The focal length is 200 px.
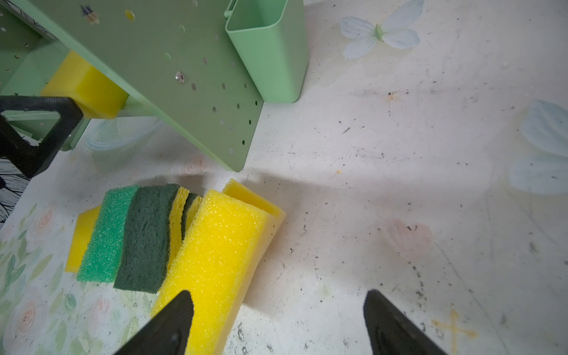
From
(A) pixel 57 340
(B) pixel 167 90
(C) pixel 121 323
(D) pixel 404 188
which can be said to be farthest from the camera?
(A) pixel 57 340

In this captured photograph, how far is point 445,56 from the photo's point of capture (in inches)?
8.94

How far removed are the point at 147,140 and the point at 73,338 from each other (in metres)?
0.30

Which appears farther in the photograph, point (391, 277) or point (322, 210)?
point (322, 210)

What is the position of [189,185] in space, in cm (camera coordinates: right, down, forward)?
(-13.3, -0.2, 29.8)

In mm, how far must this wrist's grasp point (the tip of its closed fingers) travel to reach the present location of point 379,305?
45

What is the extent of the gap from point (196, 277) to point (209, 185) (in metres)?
0.14

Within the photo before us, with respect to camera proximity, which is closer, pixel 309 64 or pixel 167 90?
pixel 167 90

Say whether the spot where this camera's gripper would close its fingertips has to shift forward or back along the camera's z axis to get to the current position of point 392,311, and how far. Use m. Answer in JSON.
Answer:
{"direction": "back", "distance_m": 0.017}

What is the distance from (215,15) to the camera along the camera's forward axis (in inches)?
7.94

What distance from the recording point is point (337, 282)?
188 millimetres

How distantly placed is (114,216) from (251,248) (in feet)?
0.76

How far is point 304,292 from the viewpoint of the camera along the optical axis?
195 millimetres

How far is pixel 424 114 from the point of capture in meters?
0.21

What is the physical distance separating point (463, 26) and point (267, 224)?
0.31 meters

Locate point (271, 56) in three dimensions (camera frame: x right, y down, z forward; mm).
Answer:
(-8, -130, 211)

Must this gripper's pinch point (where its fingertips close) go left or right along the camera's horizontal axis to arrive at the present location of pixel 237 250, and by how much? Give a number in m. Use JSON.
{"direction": "left", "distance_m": 0.032}

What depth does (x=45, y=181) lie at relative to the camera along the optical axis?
479 mm

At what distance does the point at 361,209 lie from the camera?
202mm

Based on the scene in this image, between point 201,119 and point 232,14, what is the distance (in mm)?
108

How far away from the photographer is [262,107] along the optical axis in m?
0.30

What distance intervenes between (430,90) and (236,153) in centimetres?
23.2

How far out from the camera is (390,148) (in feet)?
0.70

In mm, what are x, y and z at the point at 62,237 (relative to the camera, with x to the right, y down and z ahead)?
(-409, 88, 375)

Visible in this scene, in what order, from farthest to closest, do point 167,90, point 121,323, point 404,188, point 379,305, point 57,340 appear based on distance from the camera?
point 57,340 > point 121,323 > point 404,188 > point 167,90 > point 379,305

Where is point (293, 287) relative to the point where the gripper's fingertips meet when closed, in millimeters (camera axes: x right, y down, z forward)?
(16, 44, 105)

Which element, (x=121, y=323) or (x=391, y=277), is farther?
(x=121, y=323)
